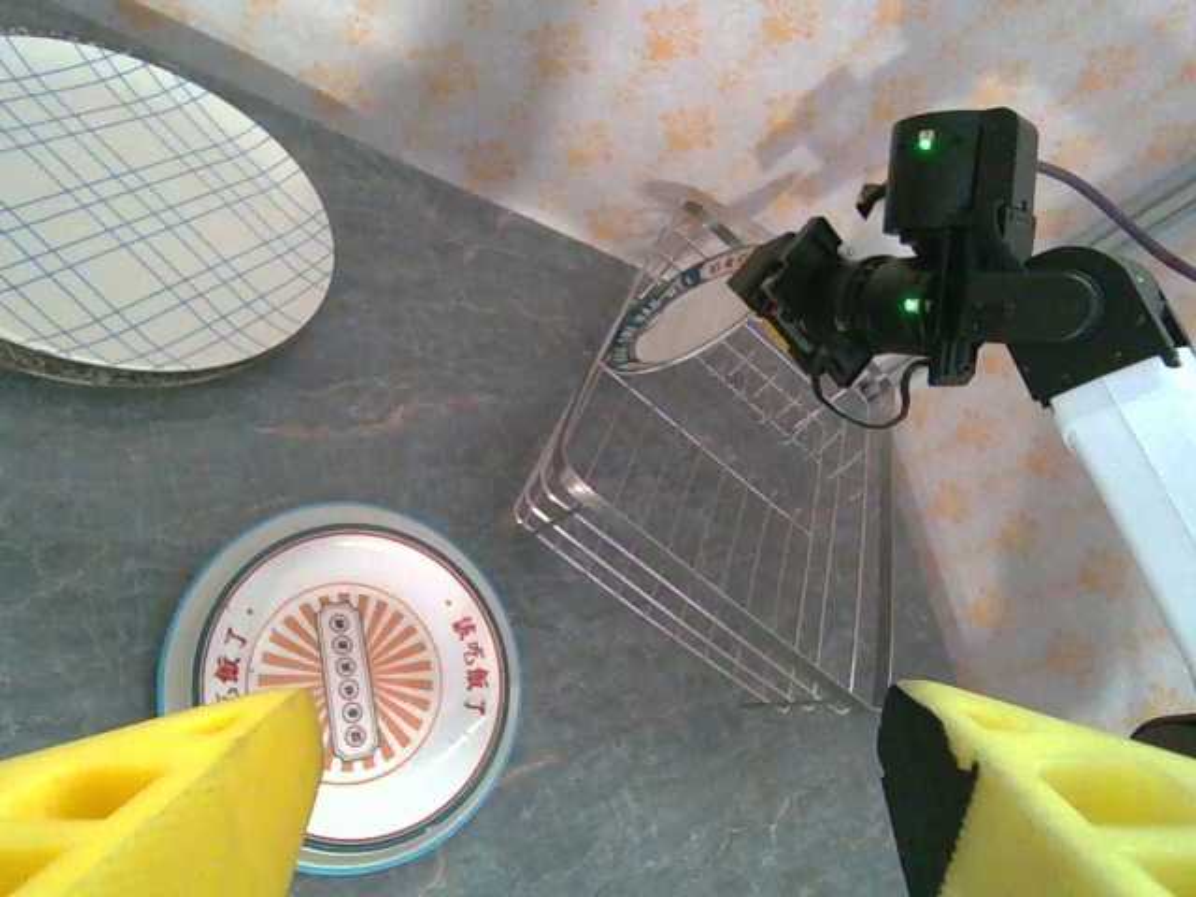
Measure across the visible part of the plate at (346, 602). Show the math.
Real size ≈ 20.1 cm
Edges: (231, 541), (472, 812)
Apparent size = √((472 - 231)² + (812 - 541)²) = 363 px
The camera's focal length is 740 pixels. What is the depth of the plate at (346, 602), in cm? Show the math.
Depth = focal length · real size / apparent size = 740 · 20.1 / 363 = 41.0 cm
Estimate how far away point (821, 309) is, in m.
0.460
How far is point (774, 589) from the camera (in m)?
0.693
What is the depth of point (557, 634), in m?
0.527
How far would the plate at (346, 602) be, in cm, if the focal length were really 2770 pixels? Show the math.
Depth = focal length · real size / apparent size = 2770 · 20.1 / 363 = 153.4 cm
